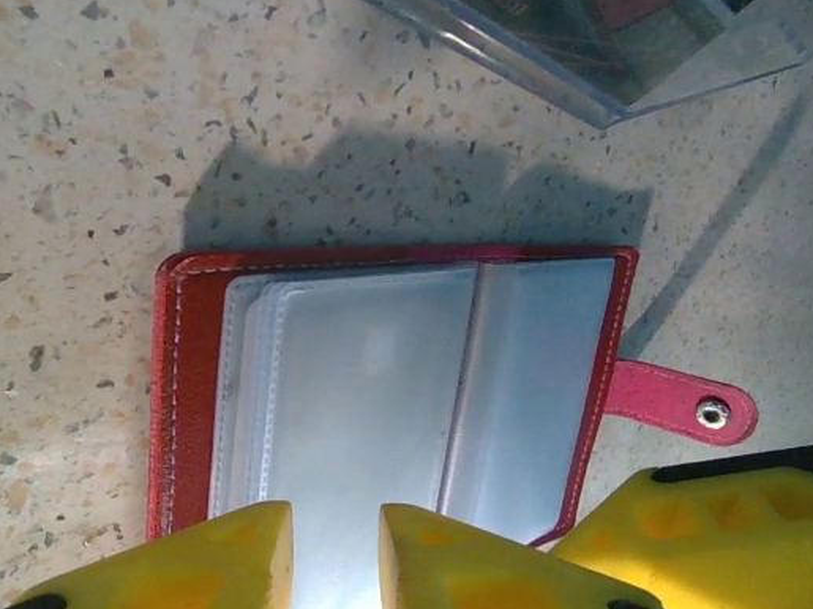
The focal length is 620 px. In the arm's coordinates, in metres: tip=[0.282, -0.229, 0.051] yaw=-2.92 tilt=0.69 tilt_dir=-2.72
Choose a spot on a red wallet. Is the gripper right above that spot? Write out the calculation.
Red wallet: pixel (700, 409)
Where the gripper would land: (233, 449)
Gap right in the picture ≈ 0.160 m
Gap up in the picture ≈ -0.036 m (as if seen from straight overhead; perspective puts the point's pixel above the landing spot)
Picture right, in the arm's axes = (cos(yaw), sin(yaw)) = (cos(-2.92), sin(-2.92)) = (-0.976, -0.220)
Picture up, in the arm's axes = (-sin(yaw), cos(yaw)) = (0.220, -0.976)
Move = gap right · picture right + gap up · picture up = 0.160 · (-0.976, -0.220) + (-0.036) · (0.220, -0.976) = (-0.164, 0.000) m
Target = tip + move = (0.282, -0.229) + (-0.164, 0.000) = (0.118, -0.229) m
Distance to move = √((-0.164)² + 0.000²) = 0.164 m
Lined up (within 0.02 m)? 0.164 ≥ 0.02, so no
